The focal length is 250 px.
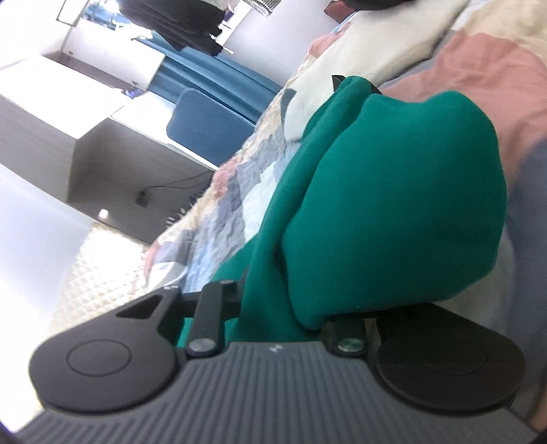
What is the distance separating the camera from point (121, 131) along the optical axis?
1.36 m

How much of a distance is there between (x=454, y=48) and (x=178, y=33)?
1.39m

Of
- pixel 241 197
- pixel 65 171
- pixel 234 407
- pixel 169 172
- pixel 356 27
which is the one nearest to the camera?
pixel 234 407

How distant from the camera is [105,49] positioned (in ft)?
5.05

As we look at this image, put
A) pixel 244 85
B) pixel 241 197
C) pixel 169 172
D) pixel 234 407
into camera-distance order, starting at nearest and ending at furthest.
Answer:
pixel 234 407, pixel 241 197, pixel 169 172, pixel 244 85

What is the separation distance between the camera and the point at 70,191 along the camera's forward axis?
1224 millimetres

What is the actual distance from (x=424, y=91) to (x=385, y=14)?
0.24 m

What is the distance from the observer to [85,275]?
100.8 cm

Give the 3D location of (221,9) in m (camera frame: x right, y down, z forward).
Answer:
(-0.344, -1.229, 1.126)

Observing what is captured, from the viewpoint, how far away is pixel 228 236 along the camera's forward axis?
0.69 metres

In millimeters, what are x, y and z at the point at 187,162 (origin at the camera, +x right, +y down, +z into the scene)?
(-609, -338, 1590)

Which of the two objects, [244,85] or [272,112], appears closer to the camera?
[272,112]

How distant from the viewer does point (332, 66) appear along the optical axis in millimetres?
433

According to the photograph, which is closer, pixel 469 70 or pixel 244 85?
pixel 469 70

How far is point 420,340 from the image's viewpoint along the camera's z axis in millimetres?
52

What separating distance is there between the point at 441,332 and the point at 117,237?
162.3cm

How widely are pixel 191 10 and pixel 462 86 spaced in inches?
55.58

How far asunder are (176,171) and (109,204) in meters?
0.53

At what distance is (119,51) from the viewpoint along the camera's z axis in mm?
1592

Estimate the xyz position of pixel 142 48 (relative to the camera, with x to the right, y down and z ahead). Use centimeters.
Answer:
(-120.5, -145.4, 163.7)

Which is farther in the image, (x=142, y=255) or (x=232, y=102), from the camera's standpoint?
(x=232, y=102)

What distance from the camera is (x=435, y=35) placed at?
239 mm

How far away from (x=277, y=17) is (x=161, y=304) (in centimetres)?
243.7
